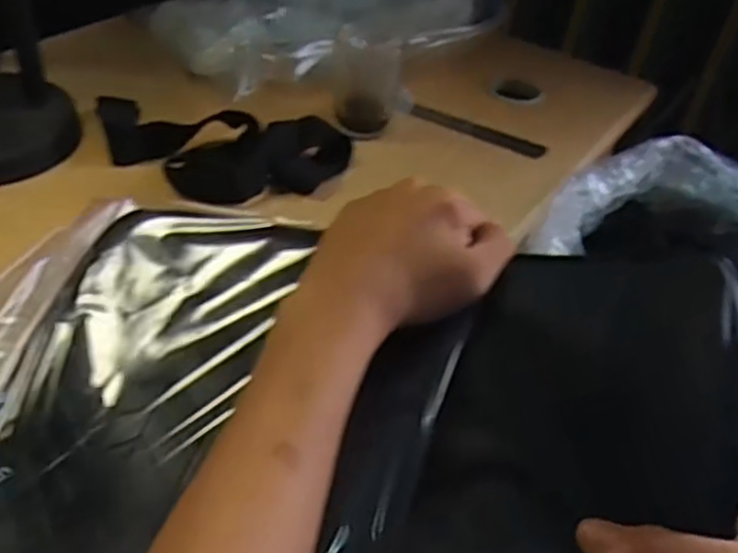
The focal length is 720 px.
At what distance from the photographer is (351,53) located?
2.180 feet

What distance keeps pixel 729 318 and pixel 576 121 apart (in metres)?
0.50

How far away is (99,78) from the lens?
0.78 meters

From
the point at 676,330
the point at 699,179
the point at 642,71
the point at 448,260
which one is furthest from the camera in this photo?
the point at 642,71

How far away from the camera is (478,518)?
30.8 cm

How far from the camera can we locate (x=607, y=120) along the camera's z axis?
776 mm

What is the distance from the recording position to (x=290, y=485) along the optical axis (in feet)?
0.90

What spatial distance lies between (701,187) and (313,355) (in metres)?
0.61

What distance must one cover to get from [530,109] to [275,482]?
0.62m

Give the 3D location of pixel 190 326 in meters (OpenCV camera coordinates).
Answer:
(-0.098, 0.028, 0.391)

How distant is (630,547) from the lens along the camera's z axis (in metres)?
0.29

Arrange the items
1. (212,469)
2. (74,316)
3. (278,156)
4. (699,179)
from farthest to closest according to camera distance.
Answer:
(699,179) > (278,156) > (74,316) > (212,469)

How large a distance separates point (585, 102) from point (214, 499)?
67.3 centimetres

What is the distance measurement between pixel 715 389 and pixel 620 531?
2.76 inches

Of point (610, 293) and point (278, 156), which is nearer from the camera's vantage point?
point (610, 293)

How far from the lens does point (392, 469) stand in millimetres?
315

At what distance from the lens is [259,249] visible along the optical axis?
0.42m

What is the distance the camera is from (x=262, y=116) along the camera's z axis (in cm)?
70.0

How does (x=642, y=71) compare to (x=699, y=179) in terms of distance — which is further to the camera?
(x=642, y=71)

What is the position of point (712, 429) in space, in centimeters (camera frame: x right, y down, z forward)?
(13.9, 6.2, 29.8)

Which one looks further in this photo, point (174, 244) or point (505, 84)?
point (505, 84)

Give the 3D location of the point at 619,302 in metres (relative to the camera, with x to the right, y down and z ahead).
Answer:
(0.113, 0.012, 0.331)

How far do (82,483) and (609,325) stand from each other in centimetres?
25.8
